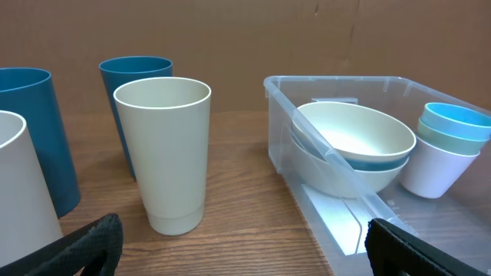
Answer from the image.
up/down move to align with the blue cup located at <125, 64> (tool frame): 0.014m up
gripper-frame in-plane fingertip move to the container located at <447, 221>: 0.272m to the right, 0.174m down
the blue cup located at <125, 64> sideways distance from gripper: 0.165m to the left
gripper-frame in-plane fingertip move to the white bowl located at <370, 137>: 0.201m to the right, 0.103m down
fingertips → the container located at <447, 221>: 0.370m
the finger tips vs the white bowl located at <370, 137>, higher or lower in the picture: lower
